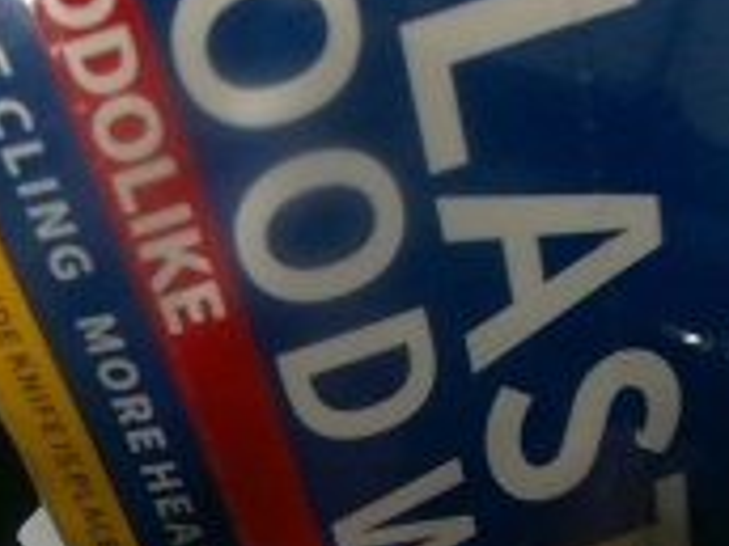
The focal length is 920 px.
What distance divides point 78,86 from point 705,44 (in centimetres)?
3.5

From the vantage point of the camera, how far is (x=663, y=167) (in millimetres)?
57

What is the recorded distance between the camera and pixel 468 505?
2.57 inches

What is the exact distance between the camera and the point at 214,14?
4.6 cm

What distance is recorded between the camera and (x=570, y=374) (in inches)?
2.45

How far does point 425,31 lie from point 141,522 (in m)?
0.036

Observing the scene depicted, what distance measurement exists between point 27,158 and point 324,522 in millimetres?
32

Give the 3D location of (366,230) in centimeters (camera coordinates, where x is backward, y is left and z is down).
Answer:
(-5.4, 0.0, -0.2)

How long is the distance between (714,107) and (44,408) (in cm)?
4.4

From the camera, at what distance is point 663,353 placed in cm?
6.4

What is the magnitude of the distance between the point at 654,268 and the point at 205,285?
28 mm

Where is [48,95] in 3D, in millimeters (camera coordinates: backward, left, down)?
(-46, 16, -9)

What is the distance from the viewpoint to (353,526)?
0.064 m

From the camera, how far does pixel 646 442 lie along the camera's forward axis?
0.067 metres

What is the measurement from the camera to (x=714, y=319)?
0.063 metres

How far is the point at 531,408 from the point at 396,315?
13 mm

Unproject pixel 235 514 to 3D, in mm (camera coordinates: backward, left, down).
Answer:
(-61, 9, 16)

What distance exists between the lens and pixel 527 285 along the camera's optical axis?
0.191 ft
